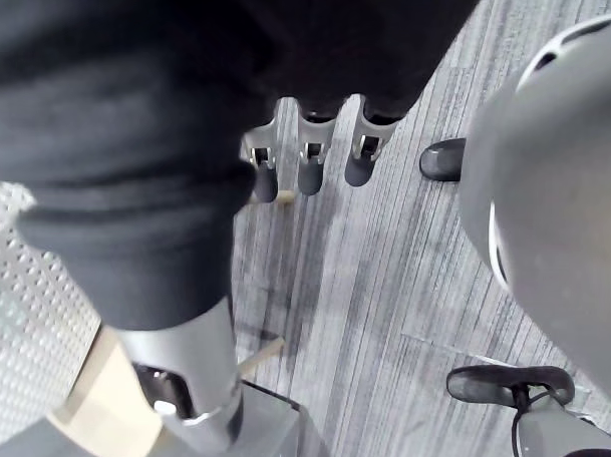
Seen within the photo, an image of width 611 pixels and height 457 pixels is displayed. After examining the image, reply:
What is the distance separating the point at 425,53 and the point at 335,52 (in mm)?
24

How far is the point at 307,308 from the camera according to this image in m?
0.689

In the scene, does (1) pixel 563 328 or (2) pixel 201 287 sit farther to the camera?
(1) pixel 563 328

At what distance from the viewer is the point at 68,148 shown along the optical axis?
40 millimetres

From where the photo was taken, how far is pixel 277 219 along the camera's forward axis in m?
0.690

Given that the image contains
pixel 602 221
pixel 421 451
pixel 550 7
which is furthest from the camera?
pixel 421 451

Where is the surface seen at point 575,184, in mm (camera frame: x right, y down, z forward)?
(117, -19, 136)

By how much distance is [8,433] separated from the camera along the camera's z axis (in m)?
0.298

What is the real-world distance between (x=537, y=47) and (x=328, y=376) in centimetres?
71.7

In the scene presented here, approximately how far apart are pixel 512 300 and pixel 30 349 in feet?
2.158

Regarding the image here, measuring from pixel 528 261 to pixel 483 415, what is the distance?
0.568 m

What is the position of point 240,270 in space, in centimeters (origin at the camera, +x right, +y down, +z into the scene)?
(-16.4, 10.7, 75.2)

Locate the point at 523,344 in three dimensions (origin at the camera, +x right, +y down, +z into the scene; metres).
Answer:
(0.376, 0.202, 0.529)

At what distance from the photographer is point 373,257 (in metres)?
0.612

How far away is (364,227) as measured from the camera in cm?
61.3

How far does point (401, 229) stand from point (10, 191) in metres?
0.546

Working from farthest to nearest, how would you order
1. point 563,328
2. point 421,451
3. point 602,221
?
1. point 421,451
2. point 563,328
3. point 602,221

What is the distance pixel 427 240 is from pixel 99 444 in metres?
0.584

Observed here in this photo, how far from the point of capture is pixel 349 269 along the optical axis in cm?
63.6

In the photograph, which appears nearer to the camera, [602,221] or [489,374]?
[602,221]

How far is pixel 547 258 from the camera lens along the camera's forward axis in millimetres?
153

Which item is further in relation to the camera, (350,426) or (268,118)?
(350,426)

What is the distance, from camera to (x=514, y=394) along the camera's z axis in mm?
510
